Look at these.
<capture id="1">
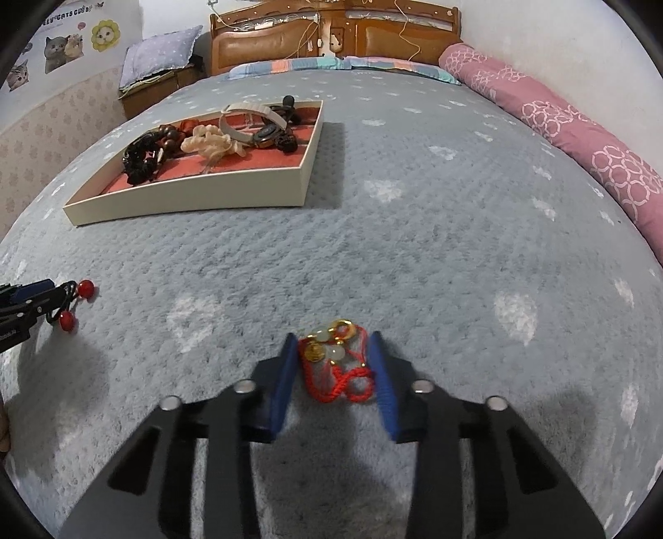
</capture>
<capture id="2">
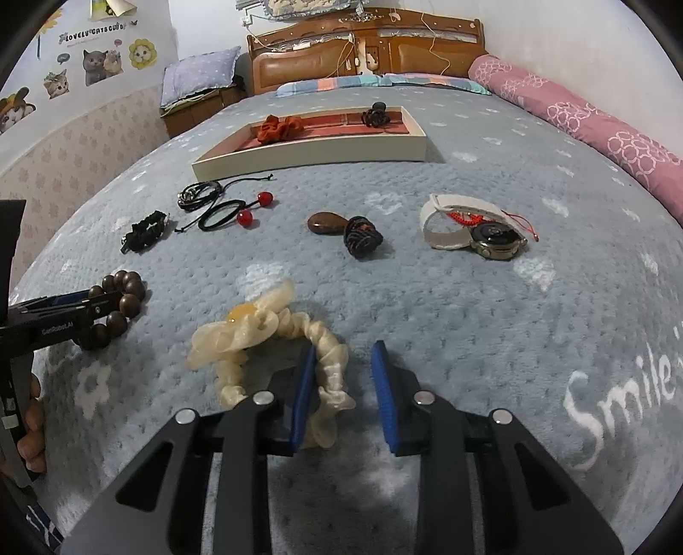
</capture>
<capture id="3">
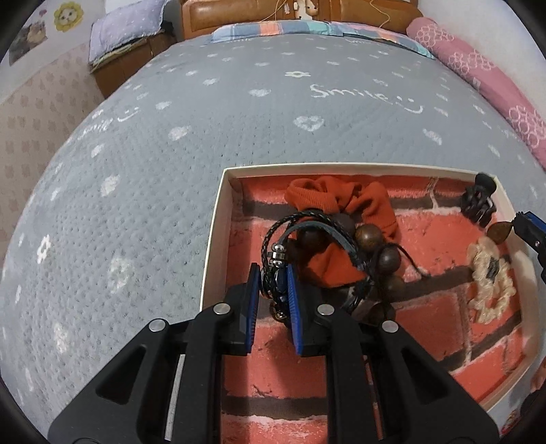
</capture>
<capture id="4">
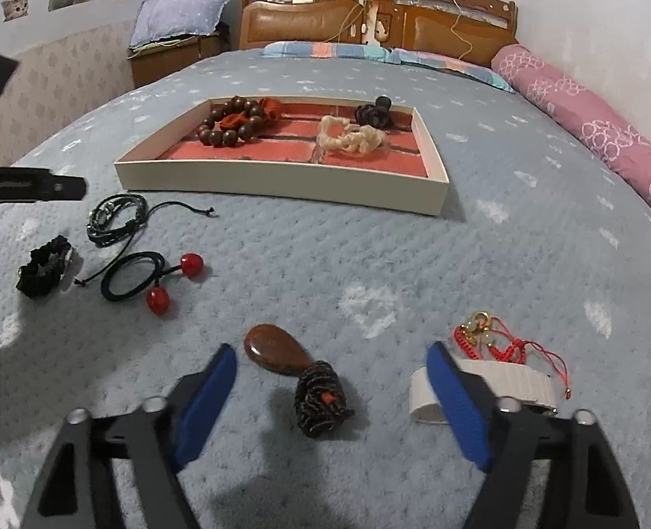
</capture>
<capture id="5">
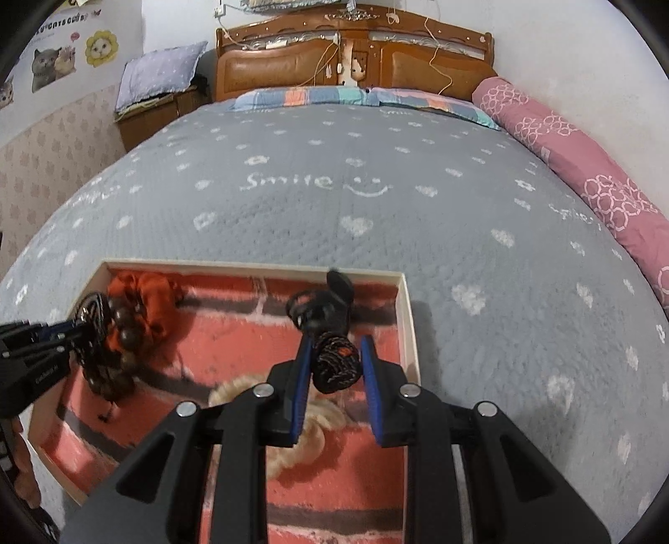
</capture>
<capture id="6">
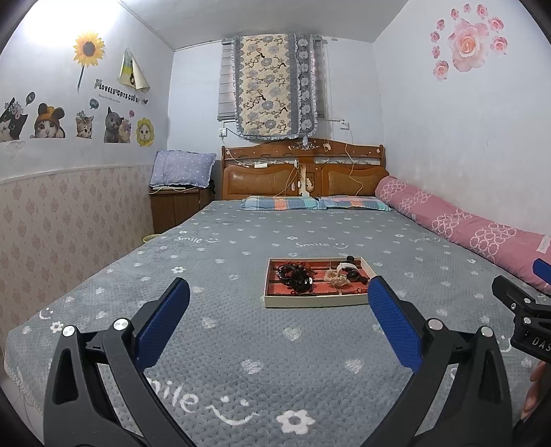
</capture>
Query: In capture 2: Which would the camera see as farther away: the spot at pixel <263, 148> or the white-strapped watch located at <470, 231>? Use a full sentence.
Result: Comparing the spot at pixel <263, 148> with the white-strapped watch located at <470, 231>, the object at greater depth is the spot at pixel <263, 148>.
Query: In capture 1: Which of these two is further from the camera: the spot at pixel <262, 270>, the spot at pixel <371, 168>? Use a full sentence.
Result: From the camera's viewpoint, the farther of the spot at pixel <262, 270> and the spot at pixel <371, 168> is the spot at pixel <371, 168>.
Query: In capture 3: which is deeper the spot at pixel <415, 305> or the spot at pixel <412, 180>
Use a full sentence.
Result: When the spot at pixel <415, 305> and the spot at pixel <412, 180> are compared by camera distance, the farther is the spot at pixel <412, 180>.
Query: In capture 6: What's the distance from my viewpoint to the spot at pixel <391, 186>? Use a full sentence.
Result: The camera is separated from the spot at pixel <391, 186> by 70.1 in.
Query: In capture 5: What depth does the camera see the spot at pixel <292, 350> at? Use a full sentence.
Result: From the lens, the spot at pixel <292, 350> is about 7.3 in away.
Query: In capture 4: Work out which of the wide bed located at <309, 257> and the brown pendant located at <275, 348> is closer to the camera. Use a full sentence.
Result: The nearer to the camera, of the wide bed located at <309, 257> and the brown pendant located at <275, 348>, is the brown pendant.
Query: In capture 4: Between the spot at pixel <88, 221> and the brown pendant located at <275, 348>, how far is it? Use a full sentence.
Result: The direct distance between the brown pendant located at <275, 348> and the spot at pixel <88, 221> works out to 9.6 in.
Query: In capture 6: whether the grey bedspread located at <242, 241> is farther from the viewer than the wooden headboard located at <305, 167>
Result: No
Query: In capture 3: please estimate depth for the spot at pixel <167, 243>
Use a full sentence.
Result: The range from the camera to the spot at pixel <167, 243> is 6.8 in.
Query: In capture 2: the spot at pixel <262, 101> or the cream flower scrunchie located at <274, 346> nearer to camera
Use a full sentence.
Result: Weighing the spot at pixel <262, 101> against the cream flower scrunchie located at <274, 346> for camera distance, the nearer is the cream flower scrunchie located at <274, 346>.
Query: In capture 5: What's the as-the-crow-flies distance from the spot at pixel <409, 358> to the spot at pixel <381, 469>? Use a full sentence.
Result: Taking depth into account, the spot at pixel <409, 358> and the spot at pixel <381, 469> are 3.0 in apart.
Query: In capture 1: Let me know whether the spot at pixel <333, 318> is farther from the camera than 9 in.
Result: No
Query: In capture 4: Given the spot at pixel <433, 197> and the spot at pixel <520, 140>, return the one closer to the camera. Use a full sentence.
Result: Of the spot at pixel <433, 197> and the spot at pixel <520, 140>, the camera is closer to the spot at pixel <433, 197>.
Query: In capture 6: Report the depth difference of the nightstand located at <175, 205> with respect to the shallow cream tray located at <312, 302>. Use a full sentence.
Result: Relative to the camera, the nightstand located at <175, 205> is deeper than the shallow cream tray located at <312, 302> by 57.8 in.
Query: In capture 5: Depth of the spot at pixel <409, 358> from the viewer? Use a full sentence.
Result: Along the camera's viewing axis, the spot at pixel <409, 358> is 6.2 in out.
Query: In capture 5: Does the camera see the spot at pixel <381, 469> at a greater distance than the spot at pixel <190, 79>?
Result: No
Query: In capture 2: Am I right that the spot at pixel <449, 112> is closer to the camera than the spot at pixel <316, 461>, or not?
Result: No
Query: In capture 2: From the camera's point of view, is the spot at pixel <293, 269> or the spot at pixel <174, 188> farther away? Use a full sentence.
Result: Comparing how far the spot at pixel <174, 188> and the spot at pixel <293, 269> are from the camera, the farther is the spot at pixel <174, 188>.
